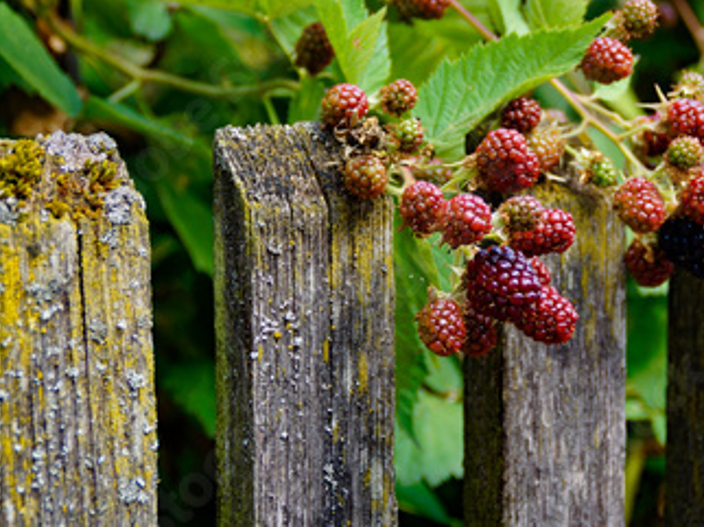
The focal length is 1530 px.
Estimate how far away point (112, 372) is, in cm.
38.6
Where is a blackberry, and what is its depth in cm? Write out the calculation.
Pixel: (501, 283)
Opposite edges: (466, 265), (538, 300)
Apparent span = √((538 − 466)² + (300 − 265)²) = 80 px
Physical span ≈ 2.1 cm
Distance from the camera = focal length × physical span / apparent span = 1530 × 2.1 / 80 = 40.2 cm
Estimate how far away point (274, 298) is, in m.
0.403
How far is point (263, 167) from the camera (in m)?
0.403
